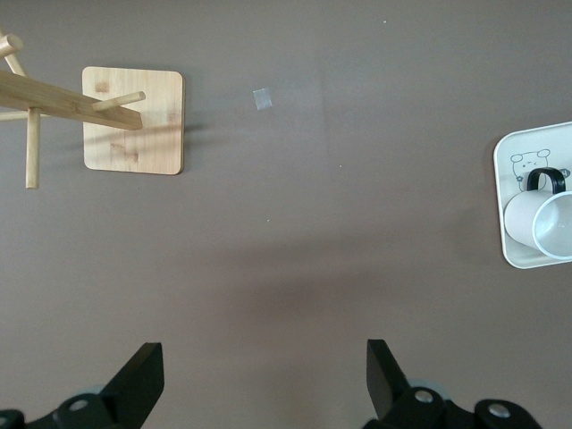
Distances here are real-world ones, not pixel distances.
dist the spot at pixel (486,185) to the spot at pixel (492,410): 20.8 inches
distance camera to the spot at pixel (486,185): 21.4 inches
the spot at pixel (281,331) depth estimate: 23.5 inches
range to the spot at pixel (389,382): 4.5 inches
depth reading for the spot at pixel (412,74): 20.6 inches
